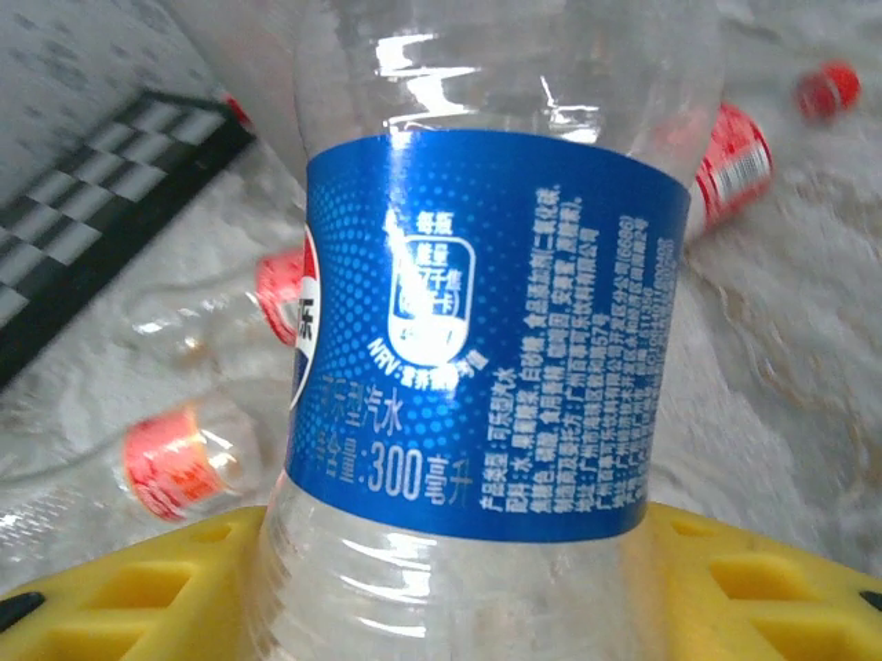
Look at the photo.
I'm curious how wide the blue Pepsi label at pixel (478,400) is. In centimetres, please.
Around 4.7 cm.
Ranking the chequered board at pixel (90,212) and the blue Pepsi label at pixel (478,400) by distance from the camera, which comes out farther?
The chequered board.
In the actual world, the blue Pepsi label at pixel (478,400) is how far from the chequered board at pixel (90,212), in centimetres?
Around 55.0 cm.
